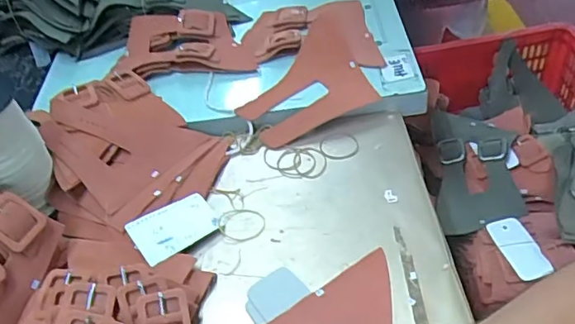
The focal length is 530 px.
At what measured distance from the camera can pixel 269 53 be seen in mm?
744

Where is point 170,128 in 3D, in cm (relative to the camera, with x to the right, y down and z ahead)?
(-14.9, -4.3, 68.0)

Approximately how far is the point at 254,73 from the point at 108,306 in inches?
14.99

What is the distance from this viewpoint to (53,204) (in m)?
0.619

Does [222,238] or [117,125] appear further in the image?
[117,125]

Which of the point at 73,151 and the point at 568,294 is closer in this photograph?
the point at 568,294

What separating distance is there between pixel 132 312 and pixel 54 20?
1.674ft

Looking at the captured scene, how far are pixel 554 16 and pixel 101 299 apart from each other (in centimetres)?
206.8

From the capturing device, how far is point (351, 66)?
71.0 centimetres

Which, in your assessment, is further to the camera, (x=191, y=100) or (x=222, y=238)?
(x=191, y=100)

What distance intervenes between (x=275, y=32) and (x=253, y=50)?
4.7 centimetres

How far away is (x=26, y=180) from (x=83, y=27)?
29.9 centimetres

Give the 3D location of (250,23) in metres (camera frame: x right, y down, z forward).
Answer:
(-0.056, -0.212, 0.819)

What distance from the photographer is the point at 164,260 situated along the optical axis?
557 mm

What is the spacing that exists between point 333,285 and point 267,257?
0.078 metres

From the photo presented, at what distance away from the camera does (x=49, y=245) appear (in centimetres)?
55.6

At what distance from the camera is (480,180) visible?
0.837 meters

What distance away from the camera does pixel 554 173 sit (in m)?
0.825

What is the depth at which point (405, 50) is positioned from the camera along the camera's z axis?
734 mm

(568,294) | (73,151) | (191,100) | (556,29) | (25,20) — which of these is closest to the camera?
(568,294)

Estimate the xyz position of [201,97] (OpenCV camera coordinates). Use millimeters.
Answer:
(-115, -87, 717)

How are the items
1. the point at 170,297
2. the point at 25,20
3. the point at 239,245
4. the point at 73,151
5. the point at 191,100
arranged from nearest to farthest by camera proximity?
the point at 170,297 < the point at 239,245 < the point at 73,151 < the point at 191,100 < the point at 25,20

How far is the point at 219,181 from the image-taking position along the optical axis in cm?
64.0
